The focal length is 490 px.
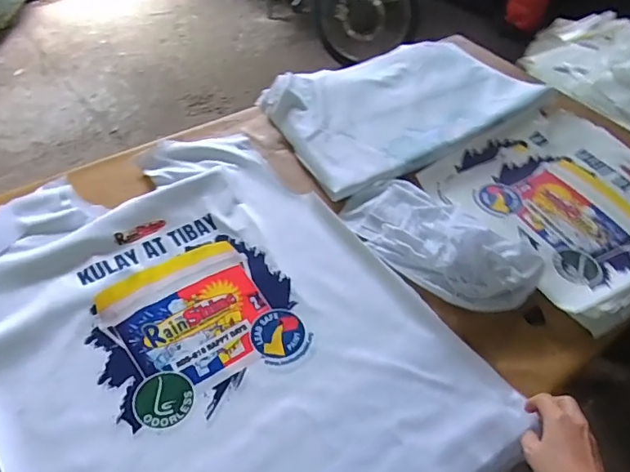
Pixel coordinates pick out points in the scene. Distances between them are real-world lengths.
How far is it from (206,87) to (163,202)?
73.02 inches

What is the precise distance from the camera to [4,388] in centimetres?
59.6

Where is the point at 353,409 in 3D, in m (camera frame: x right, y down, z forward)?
(0.048, 0.214, 0.603)

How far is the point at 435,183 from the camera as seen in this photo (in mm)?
850

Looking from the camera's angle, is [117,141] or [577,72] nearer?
[577,72]

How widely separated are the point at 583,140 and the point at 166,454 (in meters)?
0.915

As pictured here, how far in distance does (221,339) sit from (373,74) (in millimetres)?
700

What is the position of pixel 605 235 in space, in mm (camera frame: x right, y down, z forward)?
(483, -1, 794)

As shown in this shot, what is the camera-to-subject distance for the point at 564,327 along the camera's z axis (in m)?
0.691

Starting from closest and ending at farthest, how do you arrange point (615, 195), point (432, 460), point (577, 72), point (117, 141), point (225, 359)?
point (432, 460) < point (225, 359) < point (615, 195) < point (577, 72) < point (117, 141)

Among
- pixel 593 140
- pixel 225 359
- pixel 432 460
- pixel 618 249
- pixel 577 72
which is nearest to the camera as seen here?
pixel 432 460

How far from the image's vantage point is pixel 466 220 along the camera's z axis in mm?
766

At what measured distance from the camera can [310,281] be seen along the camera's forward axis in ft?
2.386

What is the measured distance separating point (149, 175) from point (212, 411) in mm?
429

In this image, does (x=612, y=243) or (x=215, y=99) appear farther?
(x=215, y=99)

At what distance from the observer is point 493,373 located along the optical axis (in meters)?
0.636

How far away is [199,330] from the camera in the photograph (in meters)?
0.673

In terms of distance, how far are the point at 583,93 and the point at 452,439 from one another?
906 mm

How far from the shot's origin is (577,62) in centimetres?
124.9

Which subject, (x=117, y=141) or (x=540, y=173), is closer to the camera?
(x=540, y=173)

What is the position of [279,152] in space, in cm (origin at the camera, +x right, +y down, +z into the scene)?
(-6.6, -15.8, 92.5)

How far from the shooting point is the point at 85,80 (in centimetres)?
251.9

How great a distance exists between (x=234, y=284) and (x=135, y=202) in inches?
9.07
